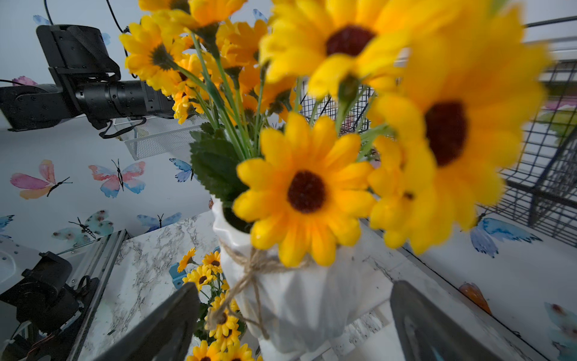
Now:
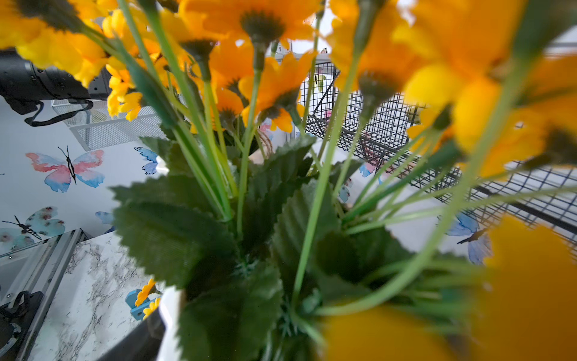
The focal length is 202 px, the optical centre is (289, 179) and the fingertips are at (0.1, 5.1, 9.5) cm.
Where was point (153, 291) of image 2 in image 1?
[190, 261]
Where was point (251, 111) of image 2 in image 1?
[260, 105]
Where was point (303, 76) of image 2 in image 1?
[292, 82]
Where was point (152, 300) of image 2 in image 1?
[188, 272]
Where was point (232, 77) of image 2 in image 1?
[251, 87]
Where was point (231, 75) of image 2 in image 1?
[250, 85]
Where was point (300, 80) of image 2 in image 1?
[290, 84]
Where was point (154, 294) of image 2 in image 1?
[191, 264]
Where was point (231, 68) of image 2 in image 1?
[251, 81]
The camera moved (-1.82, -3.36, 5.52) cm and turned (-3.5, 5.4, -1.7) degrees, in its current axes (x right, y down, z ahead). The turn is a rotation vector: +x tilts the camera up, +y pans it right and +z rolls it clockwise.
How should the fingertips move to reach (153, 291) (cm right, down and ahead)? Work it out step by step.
Same point in image 1: (190, 261)
Lens distortion: small
With the camera's turn undone = (190, 261) rotated by (3.5, -5.4, 1.7) degrees = (165, 248)
Disparity in y = 248 − 291 = -43 px
Pixels from centre = 248 − 179 = 69 px
Depth = (focal length × move down − pixels from centre × move ahead) / disparity = (202 × (-3.36) − 69 × 5.52) / (-43) = (-678.72 − 380.88) / (-43) = -1059.6 / (-43) = 24.6 cm
Right of the camera ≈ -16.7 cm
Down from the camera ≈ 12.7 cm
Offset = (right, down, depth) − fingertips = (-16.7, 12.7, 24.6) − (0.1, 5.1, 9.5) = (-16.8, 7.6, 15.1) cm
Between the fingers? no
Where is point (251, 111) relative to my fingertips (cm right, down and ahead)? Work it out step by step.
Same point in image 1: (260, 105)
Lens distortion: small, but non-square pixels can throw off triangulation
Depth by eye ≈ 9.1 cm
Right of the camera ≈ -1.7 cm
Down from the camera ≈ -2.9 cm
Offset = (right, down, depth) − fingertips = (-1.7, -2.9, 9.1) − (0.1, 5.1, 9.5) = (-1.8, -8.0, -0.4) cm
Between the fingers? no
